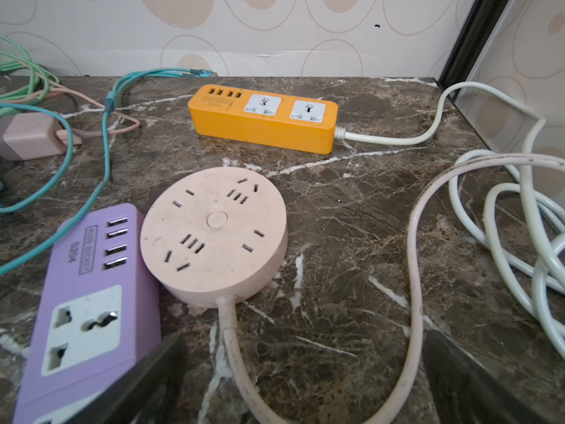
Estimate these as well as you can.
<question>Which object is farther from the gripper's fingertips in 3D space, the orange power strip at <263, 117> or the round pink socket?</question>
<answer>The orange power strip.</answer>
<question>What horizontal direction, left or right, takes the purple power strip at <89, 311> to the orange power strip at <263, 117> in this picture?</question>
<answer>Right.</answer>
<question>What depth direction, closer to the camera or farther from it, takes the orange power strip at <263, 117> to the purple power strip at <89, 311>?</question>
<answer>Closer.</answer>
<question>To be placed on the orange power strip at <263, 117>, does the purple power strip at <89, 311> have to go down or up in the frame?</question>
<answer>Up.</answer>
